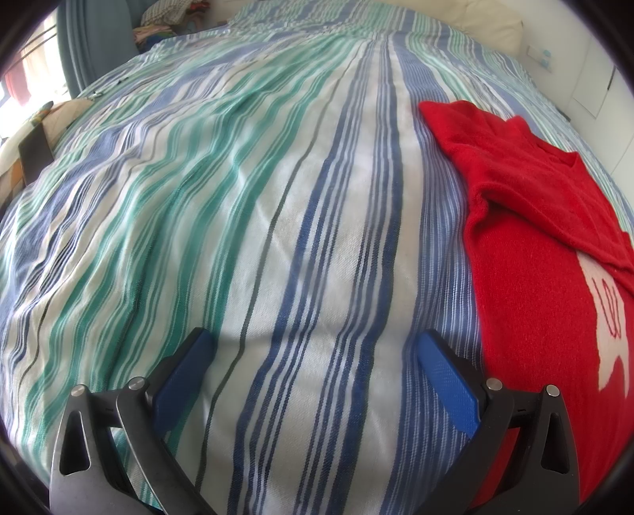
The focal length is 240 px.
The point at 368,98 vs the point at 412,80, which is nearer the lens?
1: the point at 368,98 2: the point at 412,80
1
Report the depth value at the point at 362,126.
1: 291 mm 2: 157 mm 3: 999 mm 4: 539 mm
2
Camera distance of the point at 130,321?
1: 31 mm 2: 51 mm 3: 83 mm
3
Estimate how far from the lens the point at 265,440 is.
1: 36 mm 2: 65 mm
2
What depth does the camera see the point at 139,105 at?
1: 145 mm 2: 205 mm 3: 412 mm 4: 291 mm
2
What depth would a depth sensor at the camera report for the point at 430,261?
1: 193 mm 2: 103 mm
2
